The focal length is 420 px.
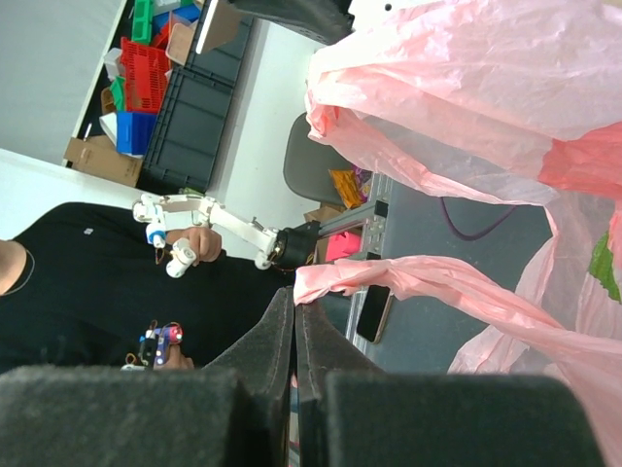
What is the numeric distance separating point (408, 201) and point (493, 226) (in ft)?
0.750

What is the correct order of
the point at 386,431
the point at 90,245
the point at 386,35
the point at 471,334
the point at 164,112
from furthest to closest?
1. the point at 164,112
2. the point at 90,245
3. the point at 471,334
4. the point at 386,35
5. the point at 386,431

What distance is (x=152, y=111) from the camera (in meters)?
2.141

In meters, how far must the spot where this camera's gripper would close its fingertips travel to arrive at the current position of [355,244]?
0.805

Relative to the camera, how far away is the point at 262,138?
2.365m

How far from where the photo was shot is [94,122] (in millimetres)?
2199

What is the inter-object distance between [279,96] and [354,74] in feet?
8.023

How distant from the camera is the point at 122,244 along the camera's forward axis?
113.7cm

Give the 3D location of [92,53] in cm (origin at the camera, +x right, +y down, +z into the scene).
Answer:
(-118.2, -97.0, 224.1)

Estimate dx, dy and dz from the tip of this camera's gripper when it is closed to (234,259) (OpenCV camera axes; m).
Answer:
(-0.210, 0.052, 1.033)

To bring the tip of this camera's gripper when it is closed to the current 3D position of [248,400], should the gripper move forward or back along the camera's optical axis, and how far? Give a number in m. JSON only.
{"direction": "back", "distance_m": 0.107}

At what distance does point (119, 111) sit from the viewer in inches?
82.01

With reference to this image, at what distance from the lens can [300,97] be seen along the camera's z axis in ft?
8.168

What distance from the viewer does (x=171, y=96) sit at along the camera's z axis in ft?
7.090

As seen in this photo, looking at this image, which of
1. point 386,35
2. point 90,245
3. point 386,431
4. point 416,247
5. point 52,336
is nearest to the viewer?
point 386,431

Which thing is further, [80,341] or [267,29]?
[267,29]

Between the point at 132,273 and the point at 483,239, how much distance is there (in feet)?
2.851

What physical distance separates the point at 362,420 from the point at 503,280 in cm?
56.3

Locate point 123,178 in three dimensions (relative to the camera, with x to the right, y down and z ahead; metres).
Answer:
(-0.907, -0.266, 2.013)

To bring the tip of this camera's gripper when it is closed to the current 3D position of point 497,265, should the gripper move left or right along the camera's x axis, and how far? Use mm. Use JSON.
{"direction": "right", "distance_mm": 248}

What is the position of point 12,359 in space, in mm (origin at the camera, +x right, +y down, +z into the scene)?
(-706, 297, 964)

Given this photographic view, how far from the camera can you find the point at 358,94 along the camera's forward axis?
4.69 inches

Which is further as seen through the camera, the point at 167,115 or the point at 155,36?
the point at 155,36

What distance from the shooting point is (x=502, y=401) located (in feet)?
0.105

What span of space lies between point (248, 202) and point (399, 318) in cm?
167.4

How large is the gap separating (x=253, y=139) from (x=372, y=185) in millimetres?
1543

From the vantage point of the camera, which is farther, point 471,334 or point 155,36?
point 155,36
